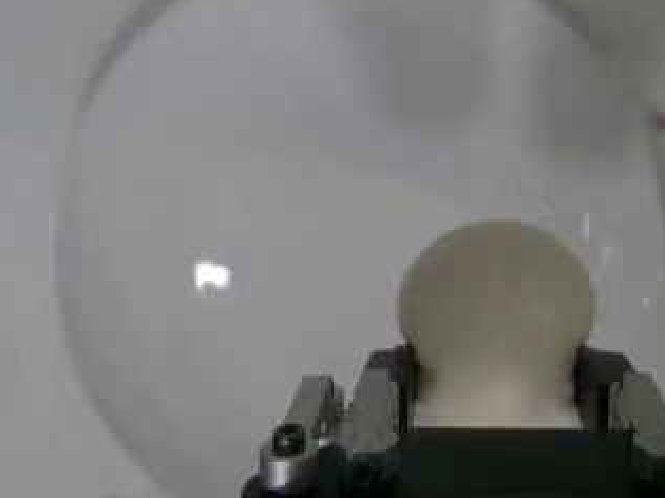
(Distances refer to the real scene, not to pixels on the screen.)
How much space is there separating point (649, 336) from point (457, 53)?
0.604ft

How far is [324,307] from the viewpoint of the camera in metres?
0.37

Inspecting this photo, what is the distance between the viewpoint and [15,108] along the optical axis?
0.35m

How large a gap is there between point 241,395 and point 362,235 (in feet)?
0.34

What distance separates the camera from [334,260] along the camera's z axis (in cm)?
36.2

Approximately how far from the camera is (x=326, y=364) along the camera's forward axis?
0.37 m

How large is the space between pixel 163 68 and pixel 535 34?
18.1 cm

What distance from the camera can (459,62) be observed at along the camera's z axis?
1.112ft

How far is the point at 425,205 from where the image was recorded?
0.35 meters

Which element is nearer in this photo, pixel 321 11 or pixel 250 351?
pixel 321 11

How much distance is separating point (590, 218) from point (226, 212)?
0.19m

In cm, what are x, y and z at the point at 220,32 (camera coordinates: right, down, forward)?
(-5.2, -10.2, 33.4)

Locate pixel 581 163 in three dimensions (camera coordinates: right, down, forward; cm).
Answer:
(13.1, -4.5, 34.7)

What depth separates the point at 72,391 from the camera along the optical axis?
0.38 meters

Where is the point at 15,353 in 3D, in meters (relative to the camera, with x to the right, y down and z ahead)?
(-0.151, 0.050, 0.375)

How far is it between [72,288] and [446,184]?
19.0 cm

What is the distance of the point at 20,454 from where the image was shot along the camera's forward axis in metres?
0.38

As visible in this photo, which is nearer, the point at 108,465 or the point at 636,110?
the point at 636,110

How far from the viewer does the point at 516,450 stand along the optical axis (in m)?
0.15

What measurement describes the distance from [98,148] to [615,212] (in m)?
0.26
